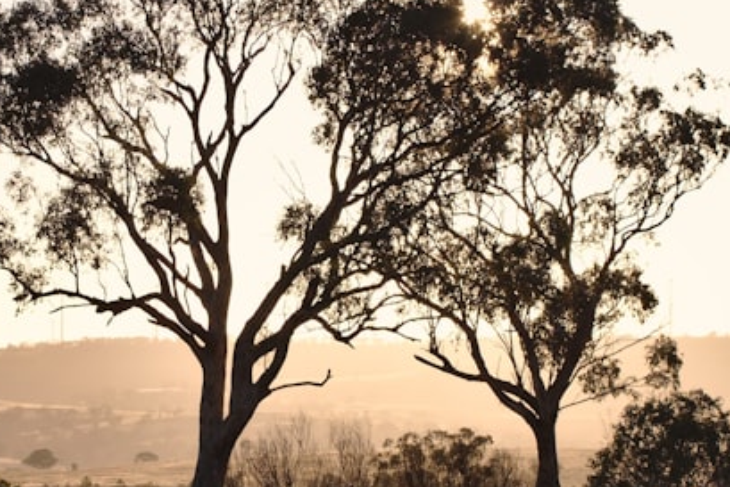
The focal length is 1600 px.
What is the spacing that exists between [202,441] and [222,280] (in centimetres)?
306

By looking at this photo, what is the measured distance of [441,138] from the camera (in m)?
29.4

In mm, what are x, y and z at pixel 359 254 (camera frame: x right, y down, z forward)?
(-93, 200, 29272)

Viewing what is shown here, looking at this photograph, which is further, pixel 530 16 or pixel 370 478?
pixel 370 478

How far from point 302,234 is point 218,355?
10.4ft

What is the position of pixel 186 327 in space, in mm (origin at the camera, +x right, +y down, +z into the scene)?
(-3221, 1523, 28982)

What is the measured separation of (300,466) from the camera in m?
38.4

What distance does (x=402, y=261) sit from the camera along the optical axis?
2940cm

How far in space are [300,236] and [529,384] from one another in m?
8.13

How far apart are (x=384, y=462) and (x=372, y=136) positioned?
383 inches

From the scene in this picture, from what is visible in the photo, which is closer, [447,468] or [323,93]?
[323,93]

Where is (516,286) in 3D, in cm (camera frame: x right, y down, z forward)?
(307, 86, 3216)

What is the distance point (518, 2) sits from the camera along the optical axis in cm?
3067

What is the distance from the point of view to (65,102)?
29112 millimetres

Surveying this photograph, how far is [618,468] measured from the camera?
32.8m

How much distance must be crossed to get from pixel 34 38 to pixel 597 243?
40.1ft

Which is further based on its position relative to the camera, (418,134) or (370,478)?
(370,478)

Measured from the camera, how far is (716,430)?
105 ft

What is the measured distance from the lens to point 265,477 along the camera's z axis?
35527 mm

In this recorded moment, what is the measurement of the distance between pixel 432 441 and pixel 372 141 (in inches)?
370

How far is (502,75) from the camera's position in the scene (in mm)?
30061
